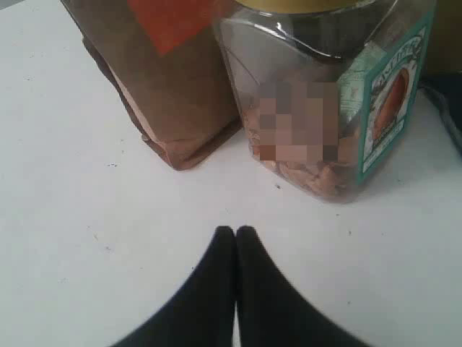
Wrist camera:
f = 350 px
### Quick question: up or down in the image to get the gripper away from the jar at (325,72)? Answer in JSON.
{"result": "down"}

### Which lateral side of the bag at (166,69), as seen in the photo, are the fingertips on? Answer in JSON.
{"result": "right"}

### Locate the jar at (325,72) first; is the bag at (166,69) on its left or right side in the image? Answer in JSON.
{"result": "left"}

